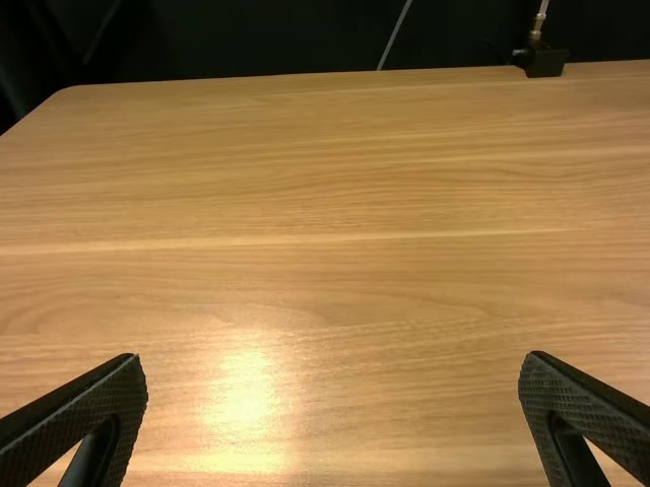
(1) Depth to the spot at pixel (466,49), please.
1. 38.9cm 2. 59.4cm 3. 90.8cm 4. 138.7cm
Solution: 2
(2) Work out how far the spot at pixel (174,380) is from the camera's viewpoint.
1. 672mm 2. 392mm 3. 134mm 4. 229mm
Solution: 4
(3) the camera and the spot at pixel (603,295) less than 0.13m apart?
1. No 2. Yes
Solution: 1
